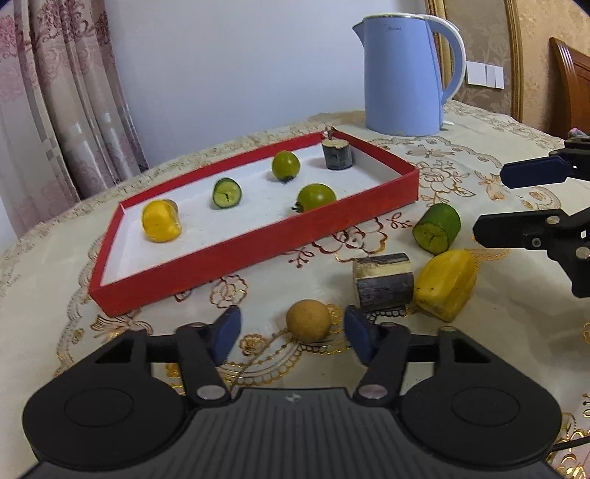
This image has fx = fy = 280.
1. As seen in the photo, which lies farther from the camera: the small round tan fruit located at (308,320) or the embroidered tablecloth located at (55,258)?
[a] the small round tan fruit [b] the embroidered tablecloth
[b] the embroidered tablecloth
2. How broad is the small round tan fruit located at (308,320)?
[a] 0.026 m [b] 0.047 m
[a] 0.026 m
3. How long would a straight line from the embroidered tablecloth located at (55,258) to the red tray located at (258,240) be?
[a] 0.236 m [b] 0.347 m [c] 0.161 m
[b] 0.347 m
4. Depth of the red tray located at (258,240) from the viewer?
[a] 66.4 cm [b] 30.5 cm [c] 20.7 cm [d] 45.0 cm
[c] 20.7 cm
